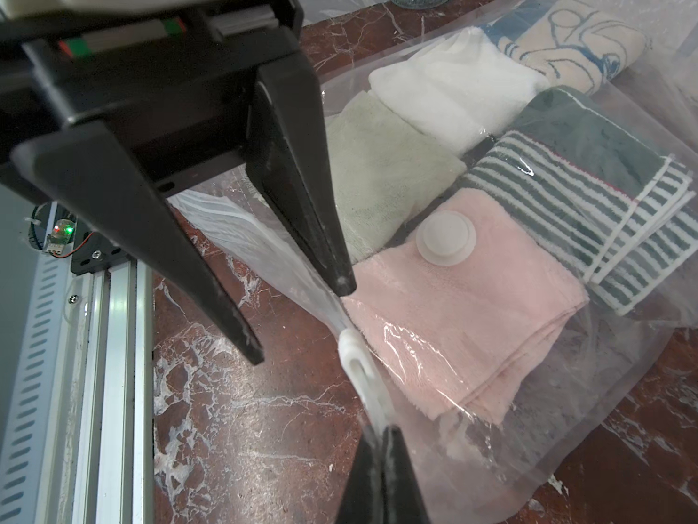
the pink towel at x=460, y=326 less than 0.26 m from the end effector fingertips
A. No B. Yes
=> B
Report the horizontal and vertical correction that brings the gripper in line with the white towel at x=460, y=89.
A. left by 0.097 m / down by 0.086 m B. right by 0.097 m / down by 0.086 m C. right by 0.097 m / up by 0.086 m D. left by 0.097 m / up by 0.086 m
=> C
Measured only along the gripper's pointing direction, how far away from the fingertips is the white towel at x=460, y=89?
A. 0.193 m B. 1.536 m C. 0.385 m D. 0.769 m
=> C
